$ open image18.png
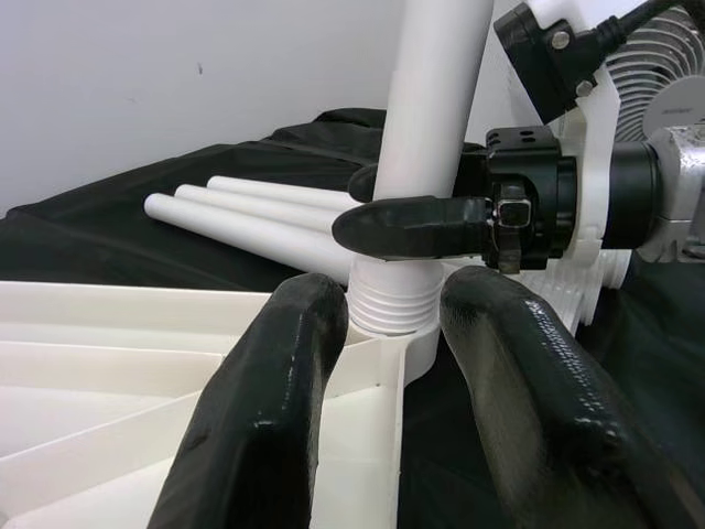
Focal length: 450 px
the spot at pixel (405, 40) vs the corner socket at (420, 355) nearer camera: The spot at pixel (405, 40).
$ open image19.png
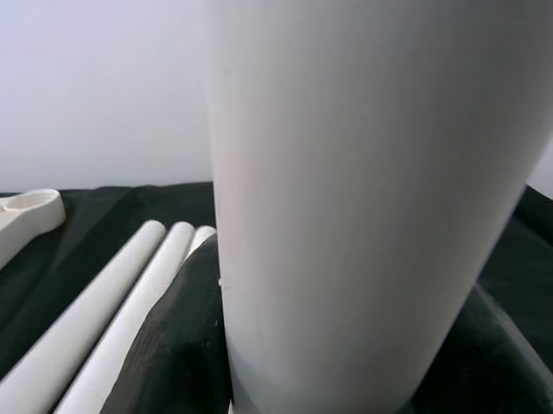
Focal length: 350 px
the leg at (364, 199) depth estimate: 46 millimeters.
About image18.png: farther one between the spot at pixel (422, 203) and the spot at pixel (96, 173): The spot at pixel (96, 173).
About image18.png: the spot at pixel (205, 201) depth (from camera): 428 millimeters.
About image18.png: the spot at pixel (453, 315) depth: 95 millimeters.
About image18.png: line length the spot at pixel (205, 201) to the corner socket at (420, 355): 291 millimeters.
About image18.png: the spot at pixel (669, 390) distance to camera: 222 millimeters.
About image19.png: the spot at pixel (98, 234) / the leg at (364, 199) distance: 370 millimeters.
